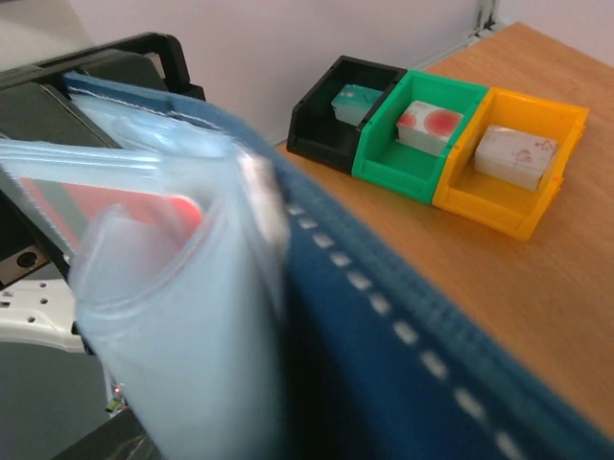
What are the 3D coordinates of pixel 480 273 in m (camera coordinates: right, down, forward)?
(0.213, 0.056, 0.455)

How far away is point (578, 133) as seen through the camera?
0.440 m

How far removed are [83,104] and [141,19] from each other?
0.485m

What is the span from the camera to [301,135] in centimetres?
59.6

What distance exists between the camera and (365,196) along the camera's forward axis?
553 mm

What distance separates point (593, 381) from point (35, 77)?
48.9cm

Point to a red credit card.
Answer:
[124, 206]

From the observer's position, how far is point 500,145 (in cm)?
49.8

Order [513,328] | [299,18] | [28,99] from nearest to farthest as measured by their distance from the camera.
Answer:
[28,99] → [513,328] → [299,18]

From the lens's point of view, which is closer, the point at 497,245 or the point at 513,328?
the point at 513,328

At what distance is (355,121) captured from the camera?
62.7 cm

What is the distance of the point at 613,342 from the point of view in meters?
0.385

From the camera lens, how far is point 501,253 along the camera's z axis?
1.518 feet

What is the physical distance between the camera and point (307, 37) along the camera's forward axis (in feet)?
2.003

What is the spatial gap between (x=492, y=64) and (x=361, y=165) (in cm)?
33.6

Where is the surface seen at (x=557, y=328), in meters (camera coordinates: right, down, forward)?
(0.274, 0.109, 0.403)

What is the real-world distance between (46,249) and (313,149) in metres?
0.474

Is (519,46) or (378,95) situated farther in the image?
(519,46)
